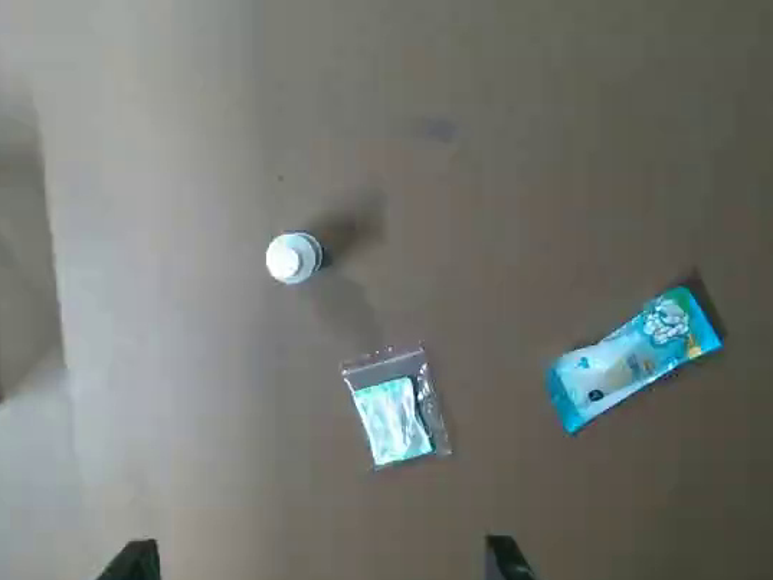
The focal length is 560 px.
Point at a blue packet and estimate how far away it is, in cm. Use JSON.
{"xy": [593, 377], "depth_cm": 57.5}
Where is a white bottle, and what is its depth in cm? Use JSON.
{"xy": [292, 255], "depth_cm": 48.1}
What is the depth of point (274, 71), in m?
0.54
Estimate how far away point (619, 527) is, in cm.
61.8
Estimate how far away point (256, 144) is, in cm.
55.1
